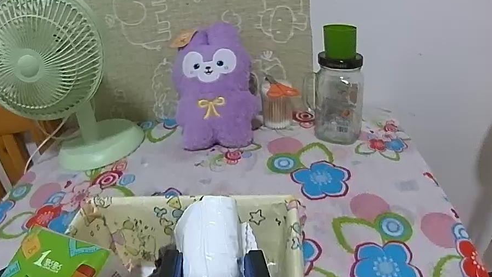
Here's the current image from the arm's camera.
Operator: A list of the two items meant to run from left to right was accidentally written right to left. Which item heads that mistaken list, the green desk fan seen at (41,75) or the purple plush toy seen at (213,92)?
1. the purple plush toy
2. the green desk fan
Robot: 1
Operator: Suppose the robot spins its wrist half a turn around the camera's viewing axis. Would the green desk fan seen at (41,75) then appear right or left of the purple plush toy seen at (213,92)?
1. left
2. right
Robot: 2
